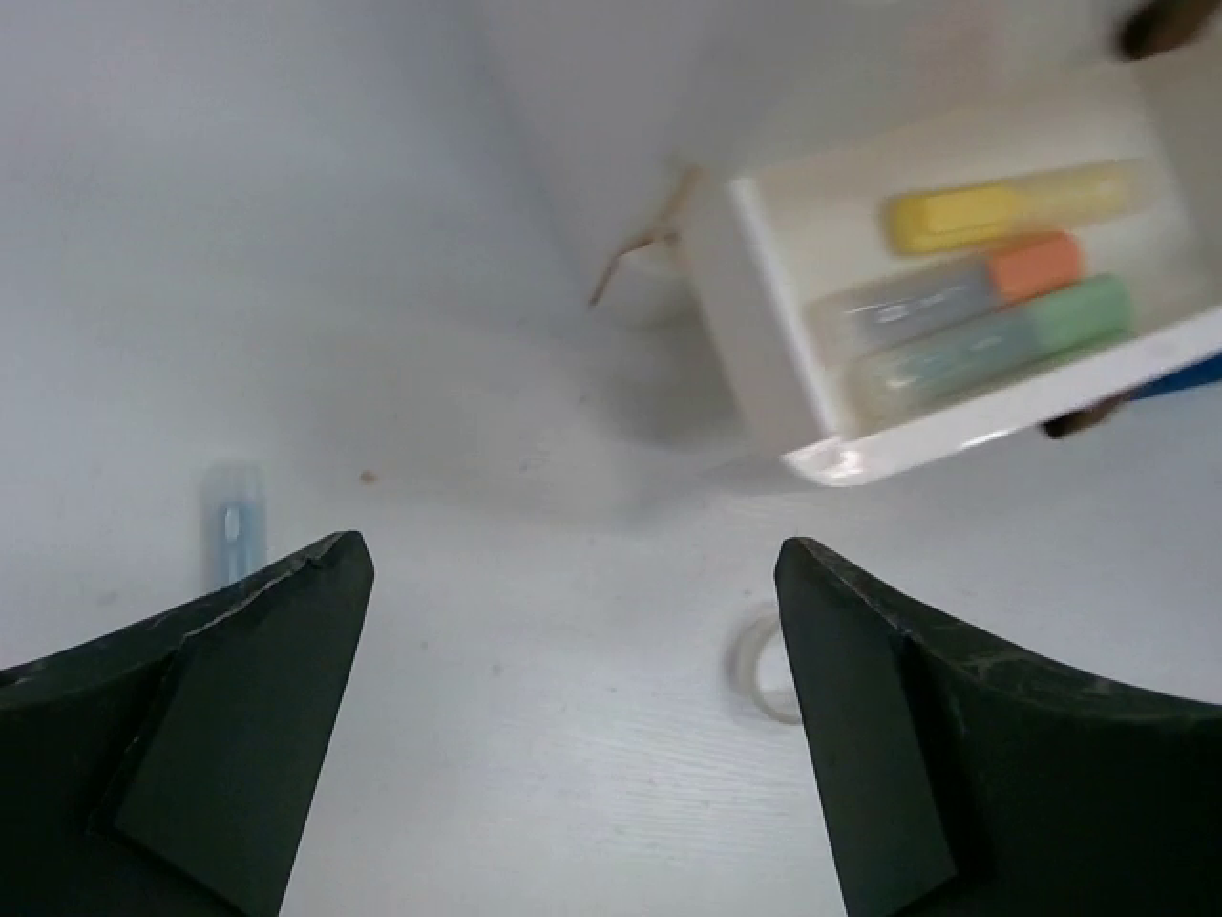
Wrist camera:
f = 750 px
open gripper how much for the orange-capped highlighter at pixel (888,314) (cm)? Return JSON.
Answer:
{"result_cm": 2.3}
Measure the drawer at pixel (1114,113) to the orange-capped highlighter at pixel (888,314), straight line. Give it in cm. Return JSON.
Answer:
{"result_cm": 14.0}
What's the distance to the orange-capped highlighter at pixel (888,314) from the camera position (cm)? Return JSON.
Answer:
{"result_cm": 28.4}
